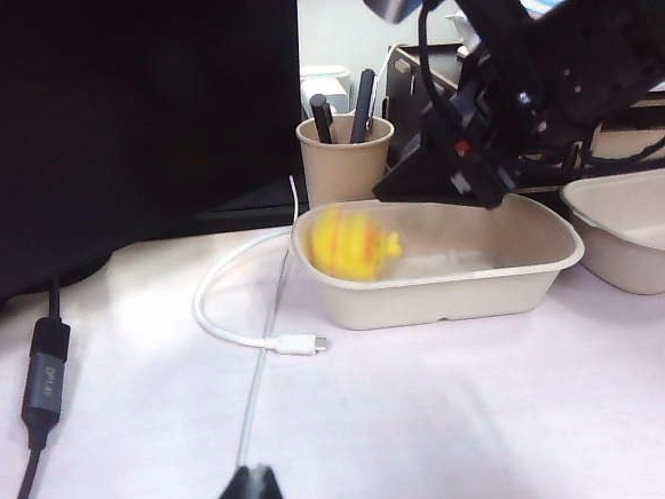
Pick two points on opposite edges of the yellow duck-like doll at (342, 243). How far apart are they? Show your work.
Physical size ≈ 6.6 cm
Endpoints: (310, 236), (399, 255)
Size in the image = √((399 − 310)² + (255 − 236)²) = 91 px
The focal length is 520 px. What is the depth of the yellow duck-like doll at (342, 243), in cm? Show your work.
Distance from the camera = focal length × physical size ÷ size in the image = 520 × 6.6 ÷ 91 = 37.7 cm
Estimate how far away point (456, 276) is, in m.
0.306
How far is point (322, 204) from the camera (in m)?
0.410
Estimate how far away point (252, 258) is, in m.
0.419
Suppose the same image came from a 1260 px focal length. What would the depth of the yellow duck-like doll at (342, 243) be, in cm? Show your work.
Distance from the camera = focal length × physical size ÷ size in the image = 1260 × 6.6 ÷ 91 = 91.4 cm
